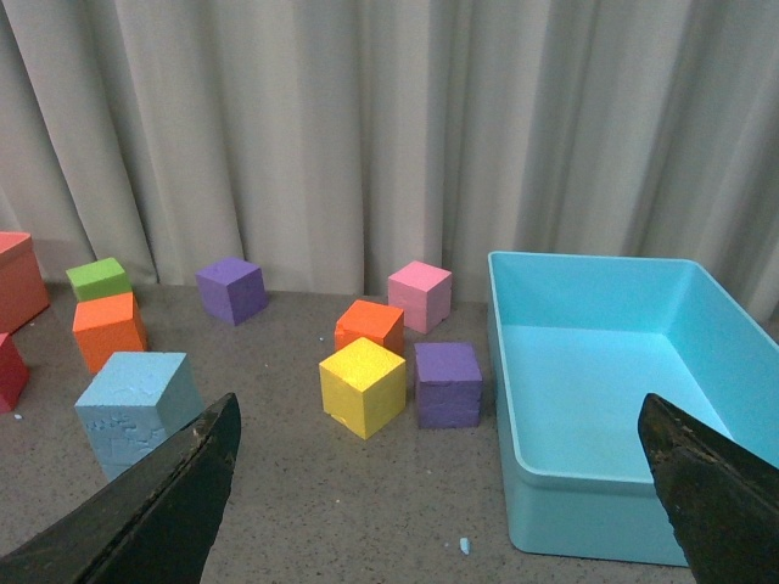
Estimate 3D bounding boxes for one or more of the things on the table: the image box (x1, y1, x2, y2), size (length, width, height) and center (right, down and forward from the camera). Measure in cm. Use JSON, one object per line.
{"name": "yellow cube", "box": [319, 337, 407, 439], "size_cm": [6.0, 5.9, 6.3], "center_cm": [-2.4, 9.7, 46.7]}
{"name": "purple cube", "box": [415, 342, 483, 428], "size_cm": [6.1, 5.1, 6.3], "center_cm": [5.4, 9.4, 46.9]}

